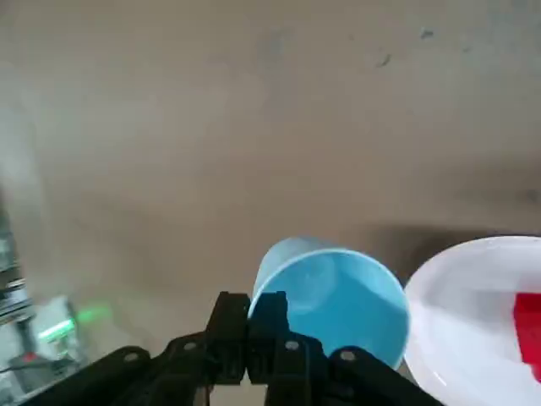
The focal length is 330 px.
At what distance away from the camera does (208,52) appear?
15.49 inches

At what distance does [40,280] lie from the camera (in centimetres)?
130.4

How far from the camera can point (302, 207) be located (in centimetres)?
35.2

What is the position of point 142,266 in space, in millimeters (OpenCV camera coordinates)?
(-259, 120, 647)

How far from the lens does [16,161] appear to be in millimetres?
1122

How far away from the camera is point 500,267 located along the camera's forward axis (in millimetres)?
234

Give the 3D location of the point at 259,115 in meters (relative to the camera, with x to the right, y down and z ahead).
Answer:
(-0.015, -0.101, 0.362)

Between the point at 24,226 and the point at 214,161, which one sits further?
the point at 24,226

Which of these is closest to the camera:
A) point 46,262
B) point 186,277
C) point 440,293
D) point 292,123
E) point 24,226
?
point 440,293

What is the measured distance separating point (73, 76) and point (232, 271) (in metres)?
0.538

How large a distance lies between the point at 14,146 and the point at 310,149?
119.9 cm

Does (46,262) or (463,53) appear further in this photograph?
(46,262)

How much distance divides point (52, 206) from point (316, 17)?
976mm

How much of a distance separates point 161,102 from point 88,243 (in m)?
0.523

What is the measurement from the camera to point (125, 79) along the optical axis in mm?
533

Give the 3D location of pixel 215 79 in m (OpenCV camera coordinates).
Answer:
(-0.069, -0.154, 0.395)

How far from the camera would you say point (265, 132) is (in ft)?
1.190

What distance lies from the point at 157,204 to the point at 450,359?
1.519ft

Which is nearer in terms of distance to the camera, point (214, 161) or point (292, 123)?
point (292, 123)

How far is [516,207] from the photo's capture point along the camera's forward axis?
0.746 ft

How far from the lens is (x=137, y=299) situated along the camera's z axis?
70.0cm

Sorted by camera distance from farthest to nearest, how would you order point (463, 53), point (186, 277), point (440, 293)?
point (186, 277)
point (440, 293)
point (463, 53)

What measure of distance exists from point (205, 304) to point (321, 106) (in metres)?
0.363
